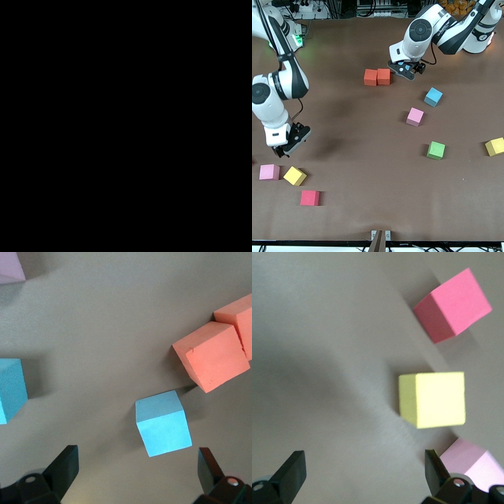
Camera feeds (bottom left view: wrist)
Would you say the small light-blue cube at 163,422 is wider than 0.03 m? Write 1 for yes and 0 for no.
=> 1
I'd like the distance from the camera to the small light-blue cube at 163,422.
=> 0.252 m
